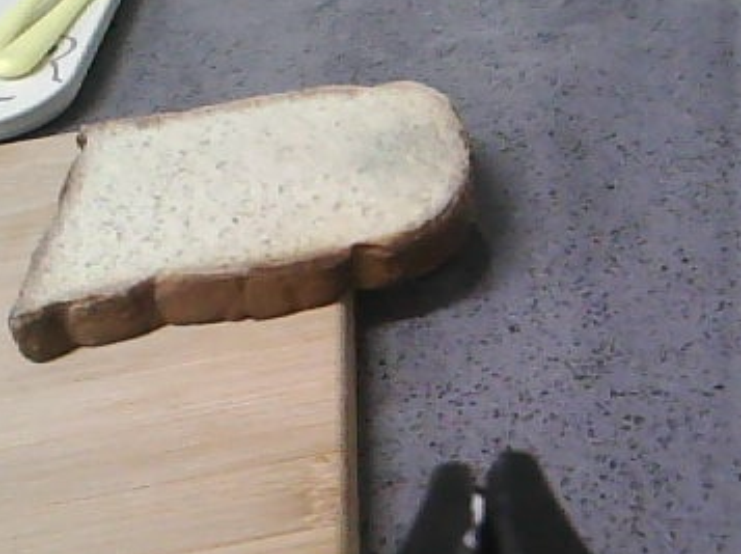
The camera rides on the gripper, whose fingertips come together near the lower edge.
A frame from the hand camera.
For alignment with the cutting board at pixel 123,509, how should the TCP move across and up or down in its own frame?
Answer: 9.0cm to the left, 7.5cm down
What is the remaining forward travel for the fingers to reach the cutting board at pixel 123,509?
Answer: approximately 11.5cm
